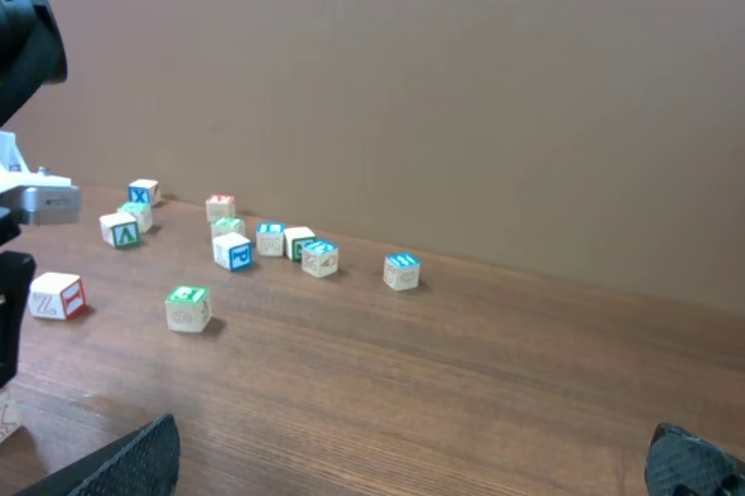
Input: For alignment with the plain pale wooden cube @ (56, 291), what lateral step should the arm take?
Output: 31.2 cm left
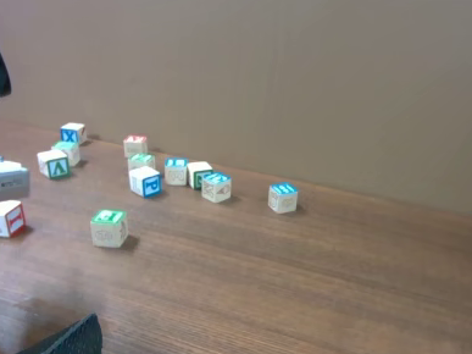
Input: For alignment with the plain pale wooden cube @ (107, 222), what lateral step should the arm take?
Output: 20.1 cm left
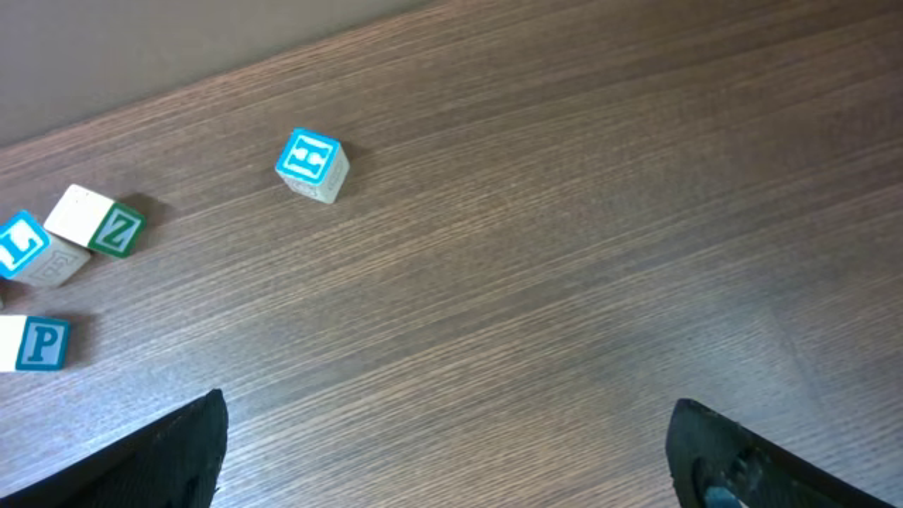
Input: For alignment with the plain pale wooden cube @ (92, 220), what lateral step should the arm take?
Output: 20.7 cm left
